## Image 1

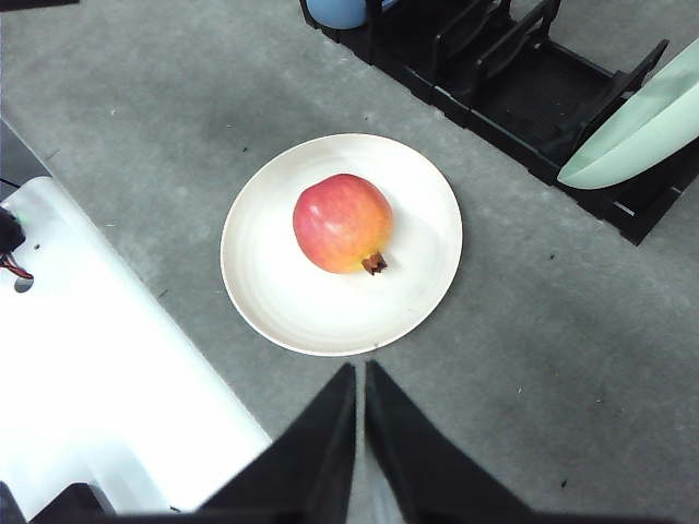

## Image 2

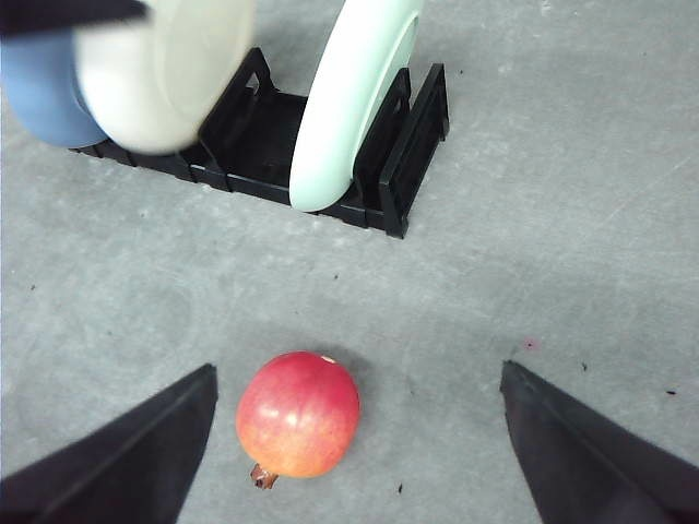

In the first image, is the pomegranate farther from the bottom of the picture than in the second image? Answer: yes
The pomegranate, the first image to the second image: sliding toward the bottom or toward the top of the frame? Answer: toward the bottom
